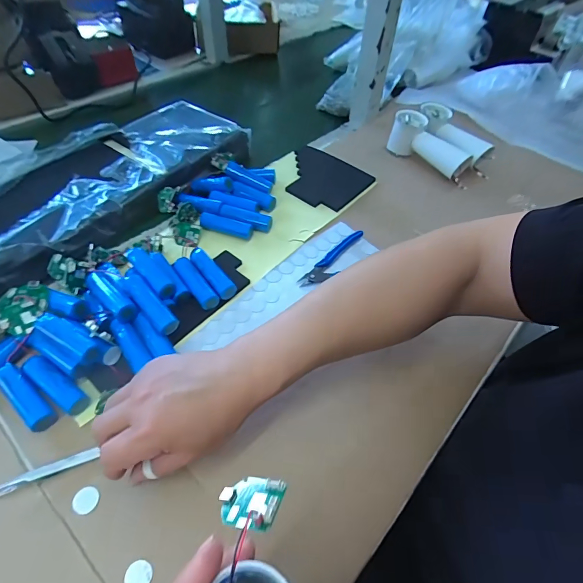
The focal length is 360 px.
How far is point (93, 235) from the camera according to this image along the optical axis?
469 millimetres

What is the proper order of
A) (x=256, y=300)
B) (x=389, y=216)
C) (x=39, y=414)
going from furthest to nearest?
1. (x=389, y=216)
2. (x=256, y=300)
3. (x=39, y=414)

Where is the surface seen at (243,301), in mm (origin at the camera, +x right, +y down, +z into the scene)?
(-57, 12, 427)

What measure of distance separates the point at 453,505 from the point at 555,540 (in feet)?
0.26

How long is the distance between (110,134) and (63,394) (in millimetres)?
441

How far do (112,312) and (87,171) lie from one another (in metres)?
0.35

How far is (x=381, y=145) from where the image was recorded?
0.68 metres

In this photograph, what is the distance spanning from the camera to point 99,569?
0.27 metres

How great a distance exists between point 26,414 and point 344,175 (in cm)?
51.7

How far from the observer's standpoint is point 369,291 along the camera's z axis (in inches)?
12.03

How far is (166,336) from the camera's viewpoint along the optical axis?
1.211 feet

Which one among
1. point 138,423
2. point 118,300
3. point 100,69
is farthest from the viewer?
point 100,69

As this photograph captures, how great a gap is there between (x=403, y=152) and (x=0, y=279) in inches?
24.43

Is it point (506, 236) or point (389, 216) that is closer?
point (506, 236)

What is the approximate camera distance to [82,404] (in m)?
0.33

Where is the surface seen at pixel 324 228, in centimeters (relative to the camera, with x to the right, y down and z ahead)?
(4.7, -8.9, 51.1)

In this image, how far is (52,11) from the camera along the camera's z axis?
2.368 feet

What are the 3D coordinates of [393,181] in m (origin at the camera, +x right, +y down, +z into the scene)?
(0.169, -0.182, 0.591)

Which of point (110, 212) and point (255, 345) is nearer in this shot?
point (255, 345)

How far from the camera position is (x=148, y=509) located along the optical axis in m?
0.29

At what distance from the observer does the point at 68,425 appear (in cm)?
33.3

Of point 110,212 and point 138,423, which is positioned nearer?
point 138,423

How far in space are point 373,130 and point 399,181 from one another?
0.17 m
